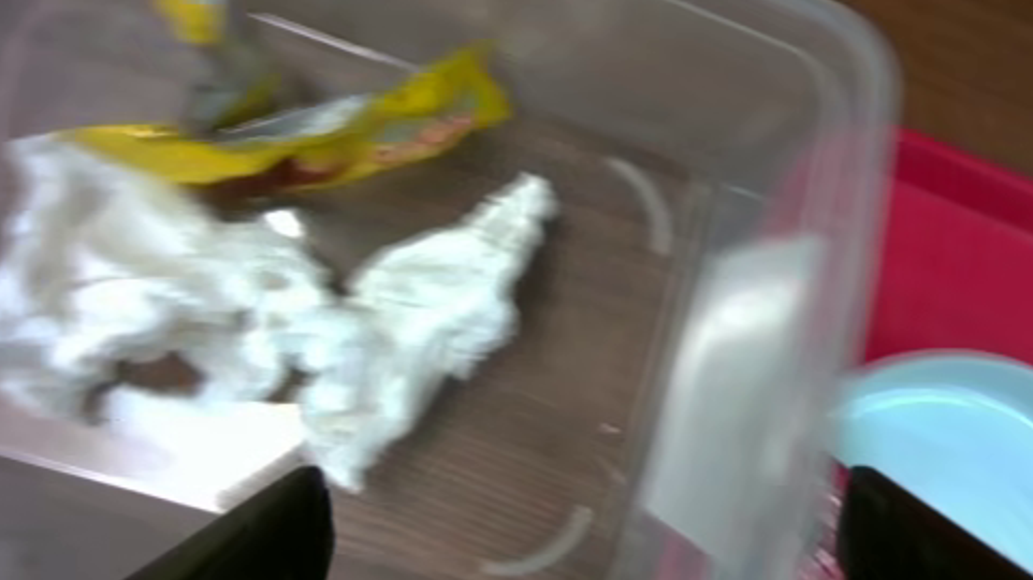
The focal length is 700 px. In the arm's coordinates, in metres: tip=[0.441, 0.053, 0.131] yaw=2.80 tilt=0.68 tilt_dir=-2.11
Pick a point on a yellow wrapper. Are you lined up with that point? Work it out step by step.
Yellow wrapper: at (449, 102)
Where the gripper would land if lowered vertically: (522, 441)
Gap right in the picture ~ -0.028 m
Gap up in the picture ~ 0.103 m
Picture right, in the arm's axes = (cos(yaw), sin(yaw)) = (cos(2.80), sin(2.80)) = (-0.942, 0.335)
Picture up, in the arm's axes = (-sin(yaw), cos(yaw)) = (-0.335, -0.942)
Move = gap right * picture right + gap up * picture up = -0.028 * (-0.942, 0.335) + 0.103 * (-0.335, -0.942) = (-0.008, -0.106) m
Goal = tip + move = (0.441, 0.053) + (-0.008, -0.106) = (0.433, -0.053) m
Length of the move = sqrt((-0.008)**2 + (-0.106)**2) = 0.106 m
Lined up (within 0.02 m)? 0.106 >= 0.02, so no
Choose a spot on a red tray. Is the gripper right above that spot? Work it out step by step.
Red tray: at (1027, 278)
Where the gripper would land if lowered vertically: (522, 441)
Gap right in the picture ~ 0.195 m
Gap up in the picture ~ 0.061 m
Picture right, in the arm's axes = (cos(yaw), sin(yaw)) = (cos(2.80), sin(2.80)) = (-0.942, 0.335)
Picture up, in the arm's axes = (-sin(yaw), cos(yaw)) = (-0.335, -0.942)
Move = gap right * picture right + gap up * picture up = 0.195 * (-0.942, 0.335) + 0.061 * (-0.335, -0.942) = (-0.204, 0.008) m
Goal = tip + move = (0.441, 0.053) + (-0.204, 0.008) = (0.237, 0.061) m
Length of the move = sqrt((-0.204)**2 + 0.008**2) = 0.204 m
Lined up (within 0.02 m)? 0.204 >= 0.02, so no
